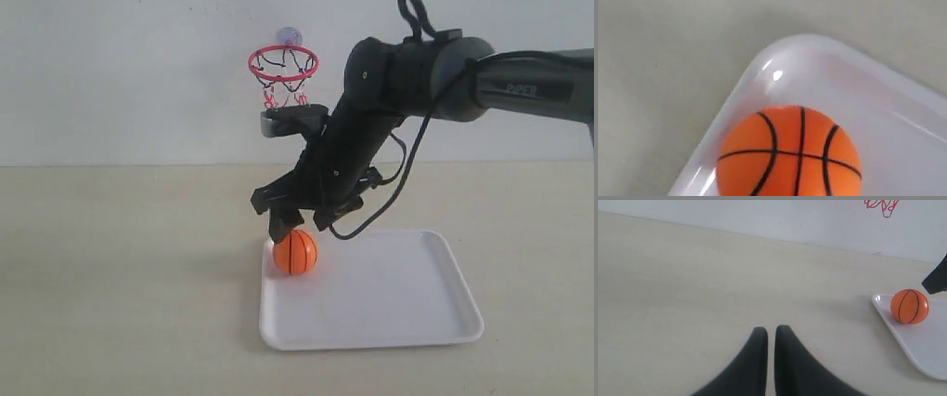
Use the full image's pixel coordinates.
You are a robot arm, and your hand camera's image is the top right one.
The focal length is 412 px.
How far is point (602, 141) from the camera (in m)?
0.221
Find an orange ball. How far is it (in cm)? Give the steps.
Pixel: (788, 175)
Edge pixels: (717, 184), (860, 170)
Apparent size = √((860 - 717)² + (184 - 170)²) = 144 px
Physical size ≈ 5.6 cm
Distance from the camera = focal length · physical size / apparent size = 412 · 5.6 / 144 = 16.0 cm
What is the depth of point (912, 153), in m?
0.190
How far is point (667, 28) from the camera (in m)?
0.219
